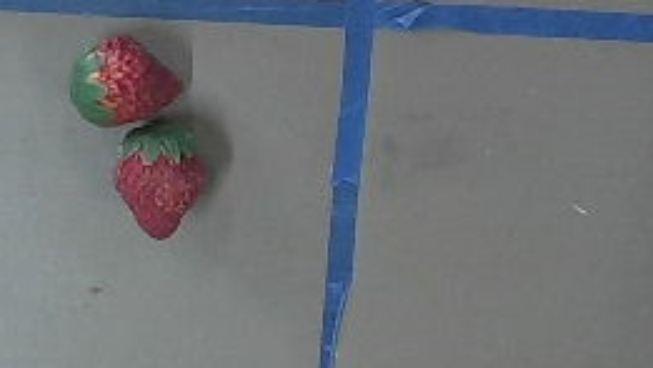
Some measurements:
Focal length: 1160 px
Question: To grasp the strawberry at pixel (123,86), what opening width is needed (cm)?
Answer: 3.0 cm

